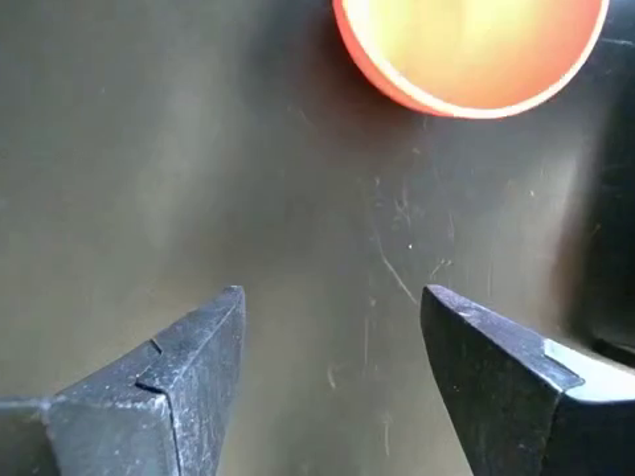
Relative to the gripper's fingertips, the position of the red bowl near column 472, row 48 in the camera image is higher.
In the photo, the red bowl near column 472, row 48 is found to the right of the gripper.
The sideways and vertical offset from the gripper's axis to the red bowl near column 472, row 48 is 9.8 centimeters to the right and 7.4 centimeters up.
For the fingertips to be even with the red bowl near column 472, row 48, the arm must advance 20.5 centimeters.
